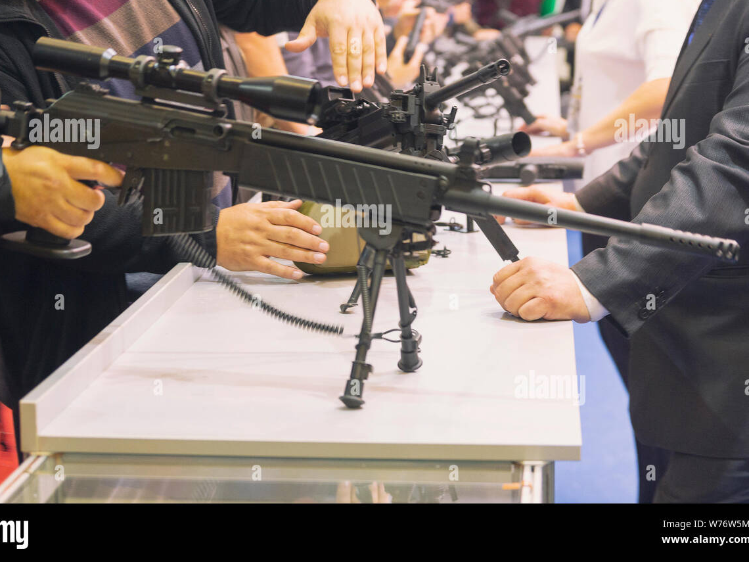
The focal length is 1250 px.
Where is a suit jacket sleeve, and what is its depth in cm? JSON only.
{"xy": [614, 187], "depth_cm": 211.7}
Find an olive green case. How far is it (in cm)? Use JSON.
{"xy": [348, 248], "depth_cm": 195.4}
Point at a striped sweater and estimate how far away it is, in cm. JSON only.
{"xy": [114, 18], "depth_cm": 190.6}
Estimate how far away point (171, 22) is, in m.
1.966
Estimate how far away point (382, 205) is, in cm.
155.9
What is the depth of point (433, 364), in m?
1.663
